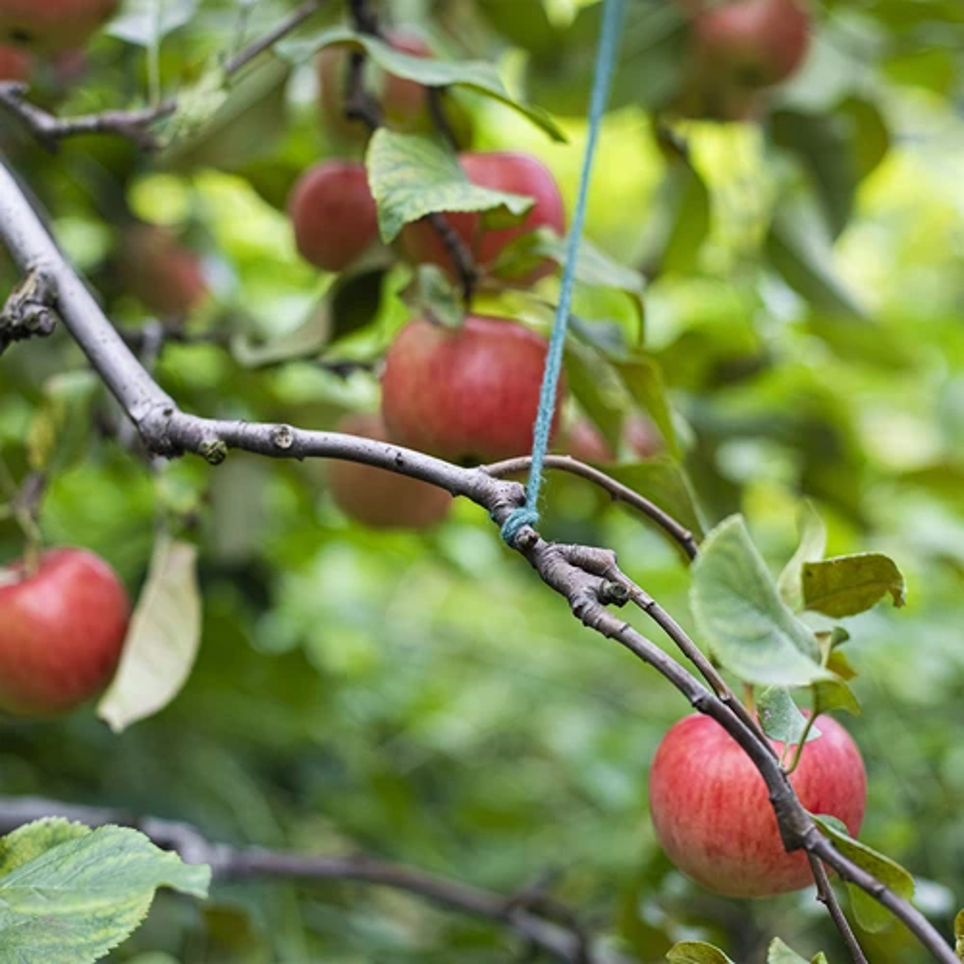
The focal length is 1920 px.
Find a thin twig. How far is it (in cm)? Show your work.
Position in the image: (606, 486)
Edge pixels: (484, 465), (695, 538)
Apparent size = √((695 − 484)² + (538 − 465)²) = 223 px
True size ≈ 6.8 cm
Depth = focal length × true size / apparent size = 1920 × 6.8 / 223 = 58.5 cm
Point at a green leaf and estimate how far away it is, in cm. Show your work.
Position in the image: (425, 70)
Edge pixels: (282, 43), (560, 128)
Apparent size = √((560 − 282)² + (128 − 43)²) = 291 px
True size ≈ 10.9 cm
Depth = focal length × true size / apparent size = 1920 × 10.9 / 291 = 71.9 cm
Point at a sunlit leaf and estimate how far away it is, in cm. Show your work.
Position in the image: (157, 639)
Edge pixels: (126, 727), (187, 542)
Apparent size = √((187 − 126)² + (727 − 542)²) = 195 px
True size ≈ 7.7 cm
Depth = focal length × true size / apparent size = 1920 × 7.7 / 195 = 75.8 cm
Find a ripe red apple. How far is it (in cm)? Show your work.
Position in the image: (739, 804)
Edge pixels: (652, 816), (866, 791)
Apparent size = √((866 − 652)² + (816 − 791)²) = 215 px
True size ≈ 6.8 cm
Depth = focal length × true size / apparent size = 1920 × 6.8 / 215 = 60.7 cm
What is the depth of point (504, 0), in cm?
97.5
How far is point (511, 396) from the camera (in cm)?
71.6
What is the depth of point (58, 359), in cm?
96.4
